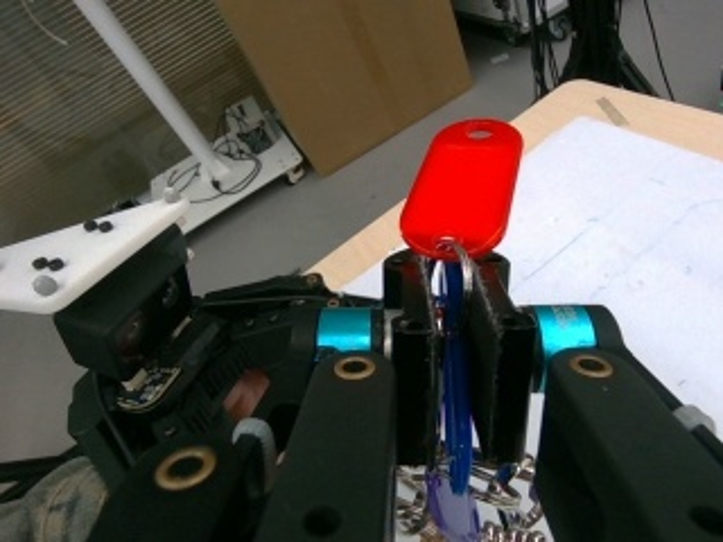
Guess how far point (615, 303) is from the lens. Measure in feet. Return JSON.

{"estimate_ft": 1.2}

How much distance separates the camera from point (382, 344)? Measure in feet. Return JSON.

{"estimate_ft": 0.3}

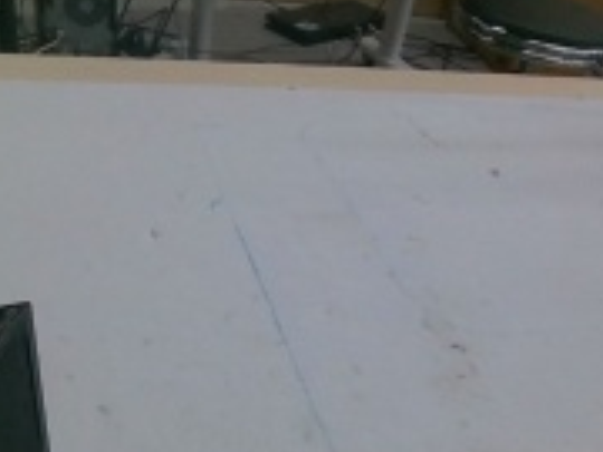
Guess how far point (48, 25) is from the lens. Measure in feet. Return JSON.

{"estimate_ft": 5.1}

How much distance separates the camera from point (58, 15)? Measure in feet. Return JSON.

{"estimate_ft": 5.1}

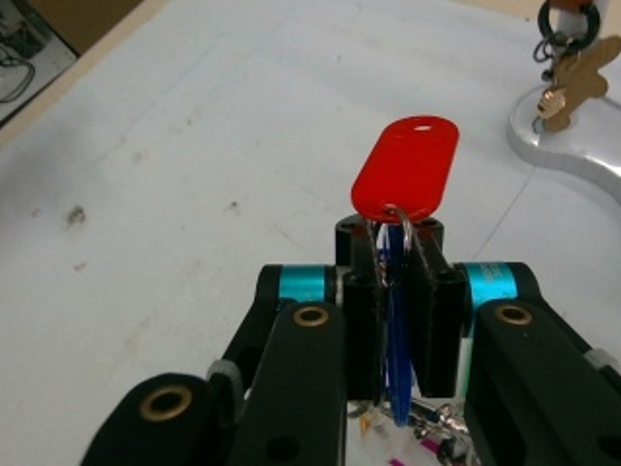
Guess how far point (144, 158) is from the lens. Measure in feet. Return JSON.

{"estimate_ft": 1.3}

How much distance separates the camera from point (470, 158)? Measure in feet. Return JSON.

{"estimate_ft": 0.9}

